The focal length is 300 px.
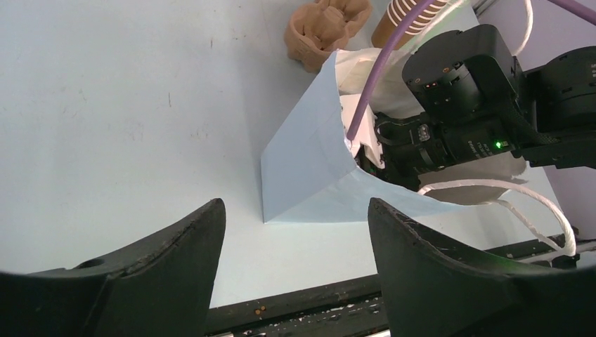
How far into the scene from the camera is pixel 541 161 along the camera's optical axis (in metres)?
0.249

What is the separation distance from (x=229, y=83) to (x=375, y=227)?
17.77 inches

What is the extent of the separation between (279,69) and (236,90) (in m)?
0.101

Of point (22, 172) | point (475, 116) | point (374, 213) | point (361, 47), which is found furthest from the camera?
point (361, 47)

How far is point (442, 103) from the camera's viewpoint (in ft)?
0.793

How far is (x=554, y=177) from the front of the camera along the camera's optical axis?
0.790 metres

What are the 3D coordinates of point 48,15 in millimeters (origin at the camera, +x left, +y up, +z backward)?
(382, 235, -455)

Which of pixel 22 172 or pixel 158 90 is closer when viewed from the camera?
pixel 22 172

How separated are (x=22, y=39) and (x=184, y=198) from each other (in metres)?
0.325

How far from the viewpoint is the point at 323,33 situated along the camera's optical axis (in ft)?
1.882

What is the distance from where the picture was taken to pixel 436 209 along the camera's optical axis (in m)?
0.297

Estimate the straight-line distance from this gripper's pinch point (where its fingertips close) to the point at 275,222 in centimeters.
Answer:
31.5

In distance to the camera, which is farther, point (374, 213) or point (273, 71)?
point (273, 71)

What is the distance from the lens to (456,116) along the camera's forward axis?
25.0 centimetres

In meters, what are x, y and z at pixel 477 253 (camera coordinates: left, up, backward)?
(-0.049, -0.023, -0.082)

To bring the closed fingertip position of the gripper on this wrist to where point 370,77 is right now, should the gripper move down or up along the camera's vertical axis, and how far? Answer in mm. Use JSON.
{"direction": "up", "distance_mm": 88}

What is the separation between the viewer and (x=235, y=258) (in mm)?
428

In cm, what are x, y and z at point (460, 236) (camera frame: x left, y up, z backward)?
(-31.5, -13.2, -58.6)

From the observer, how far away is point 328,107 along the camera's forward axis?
10.57 inches

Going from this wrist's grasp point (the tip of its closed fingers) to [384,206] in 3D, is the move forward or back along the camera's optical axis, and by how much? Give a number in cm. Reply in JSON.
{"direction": "back", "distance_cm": 1.8}

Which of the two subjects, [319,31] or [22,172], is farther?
[319,31]

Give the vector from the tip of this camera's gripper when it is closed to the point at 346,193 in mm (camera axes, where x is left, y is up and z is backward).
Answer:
(-46, -5, -137)

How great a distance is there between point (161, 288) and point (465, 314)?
0.074 metres

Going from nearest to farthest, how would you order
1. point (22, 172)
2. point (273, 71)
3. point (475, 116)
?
1. point (475, 116)
2. point (22, 172)
3. point (273, 71)

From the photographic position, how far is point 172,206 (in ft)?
1.386

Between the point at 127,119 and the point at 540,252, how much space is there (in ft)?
2.761

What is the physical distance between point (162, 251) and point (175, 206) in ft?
1.205
